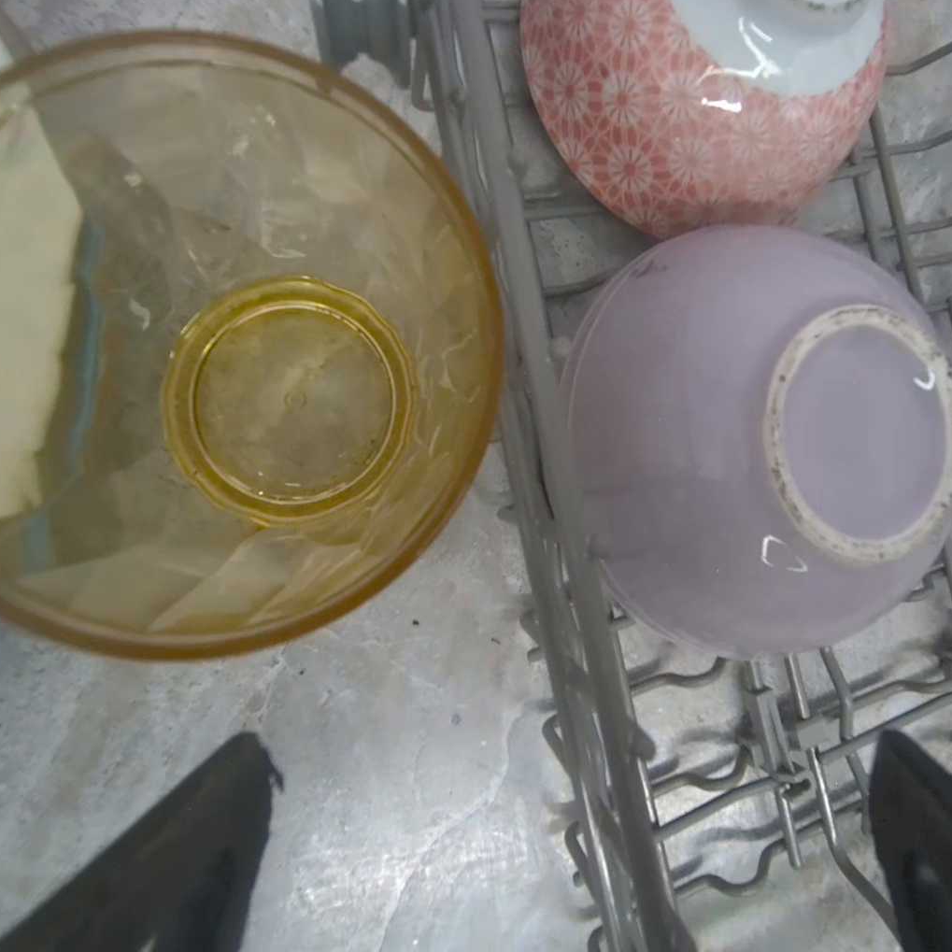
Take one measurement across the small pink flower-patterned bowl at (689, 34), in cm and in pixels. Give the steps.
Physical size ≈ 10.1 cm
Edges: (521, 34), (884, 34)
Size in the image = 884 - 521 = 363 px
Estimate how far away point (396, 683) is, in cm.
17.5
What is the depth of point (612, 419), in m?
0.145
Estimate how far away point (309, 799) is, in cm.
16.7
